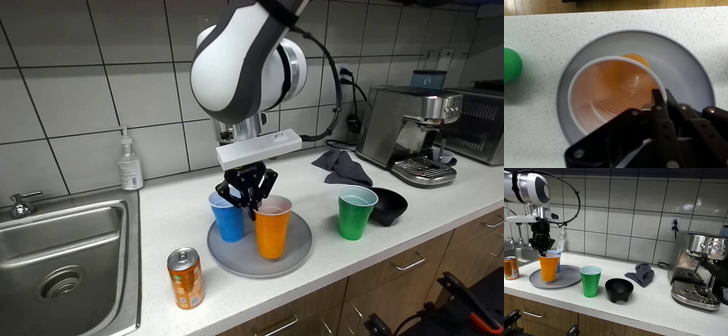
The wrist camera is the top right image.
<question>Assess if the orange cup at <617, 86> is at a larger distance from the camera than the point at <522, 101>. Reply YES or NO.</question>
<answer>NO.</answer>
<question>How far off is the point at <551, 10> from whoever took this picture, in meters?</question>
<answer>About 1.167 m.</answer>
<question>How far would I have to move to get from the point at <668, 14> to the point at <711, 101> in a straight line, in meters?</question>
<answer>About 0.154 m.</answer>
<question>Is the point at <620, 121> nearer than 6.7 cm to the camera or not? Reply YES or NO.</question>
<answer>NO.</answer>
